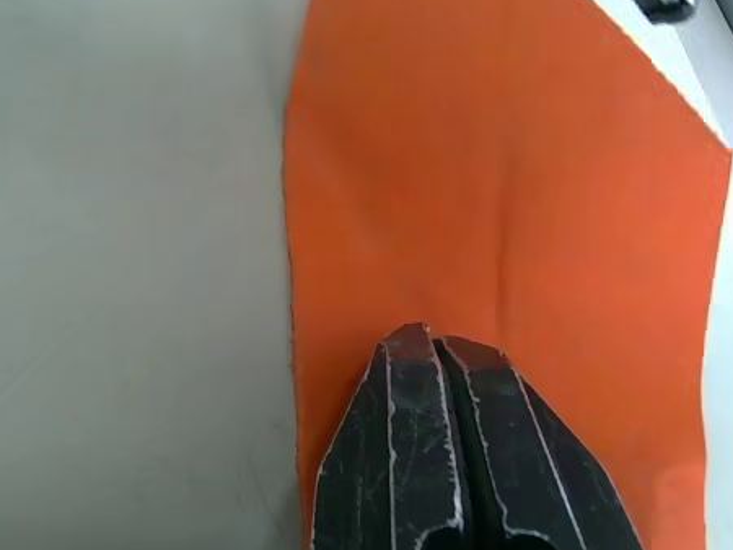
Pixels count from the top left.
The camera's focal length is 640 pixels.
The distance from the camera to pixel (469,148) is 13 cm.
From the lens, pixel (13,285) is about 8 cm away.
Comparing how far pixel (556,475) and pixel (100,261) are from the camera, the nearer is pixel (556,475).
